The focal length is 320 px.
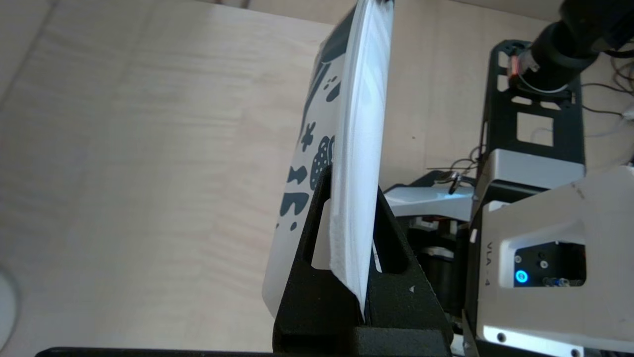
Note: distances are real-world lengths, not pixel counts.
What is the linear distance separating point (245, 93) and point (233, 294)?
0.196 metres

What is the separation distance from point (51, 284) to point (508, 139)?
59.6 centimetres

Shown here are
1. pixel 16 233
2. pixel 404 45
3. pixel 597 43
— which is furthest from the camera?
pixel 404 45

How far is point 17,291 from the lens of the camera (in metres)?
0.259

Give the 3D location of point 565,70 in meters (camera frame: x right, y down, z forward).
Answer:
(0.362, -0.163, 0.464)

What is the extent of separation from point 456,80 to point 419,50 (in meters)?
0.185

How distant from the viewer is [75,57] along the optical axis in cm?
33.2

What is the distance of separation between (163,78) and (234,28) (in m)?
0.095

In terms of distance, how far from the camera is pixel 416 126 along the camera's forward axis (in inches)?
45.70

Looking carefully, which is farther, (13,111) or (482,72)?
(482,72)

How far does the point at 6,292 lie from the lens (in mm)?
250

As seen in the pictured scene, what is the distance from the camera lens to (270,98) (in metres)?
0.332

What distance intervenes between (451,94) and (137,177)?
1185 mm

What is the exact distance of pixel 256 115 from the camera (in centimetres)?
32.5

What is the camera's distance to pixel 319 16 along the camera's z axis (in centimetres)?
133.8

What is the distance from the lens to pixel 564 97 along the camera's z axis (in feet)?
1.691

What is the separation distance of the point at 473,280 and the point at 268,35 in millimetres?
432

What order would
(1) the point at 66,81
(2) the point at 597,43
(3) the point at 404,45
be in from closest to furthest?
1. (1) the point at 66,81
2. (2) the point at 597,43
3. (3) the point at 404,45

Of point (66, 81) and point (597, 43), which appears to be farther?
point (597, 43)

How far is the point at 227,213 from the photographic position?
29.3 cm

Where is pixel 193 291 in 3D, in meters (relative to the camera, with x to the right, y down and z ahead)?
(-0.105, 0.092, 0.269)

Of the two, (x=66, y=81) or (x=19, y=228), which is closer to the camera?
(x=19, y=228)

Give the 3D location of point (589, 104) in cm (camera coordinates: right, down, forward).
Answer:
(105.8, -30.1, 123.8)
